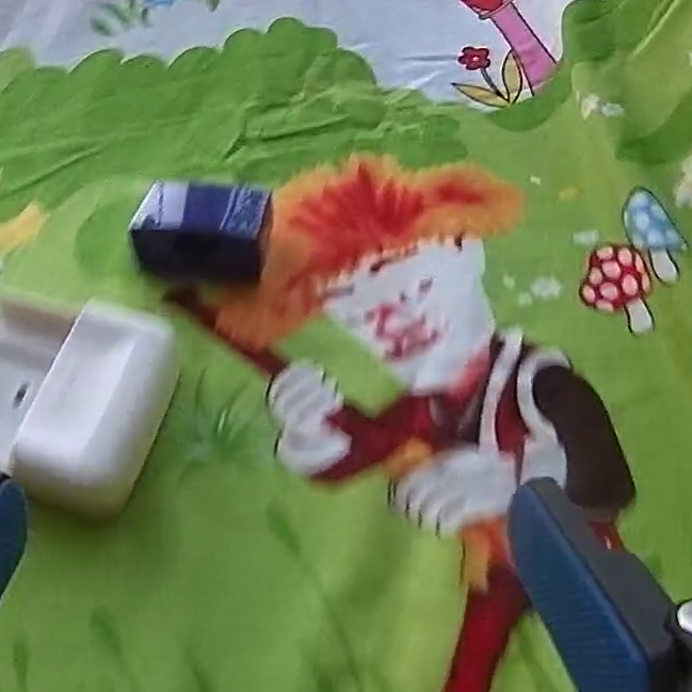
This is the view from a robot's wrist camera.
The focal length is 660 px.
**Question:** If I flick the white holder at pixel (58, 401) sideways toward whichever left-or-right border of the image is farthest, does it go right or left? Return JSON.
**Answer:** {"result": "right"}

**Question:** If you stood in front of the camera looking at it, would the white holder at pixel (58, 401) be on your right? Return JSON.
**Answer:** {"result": "yes"}

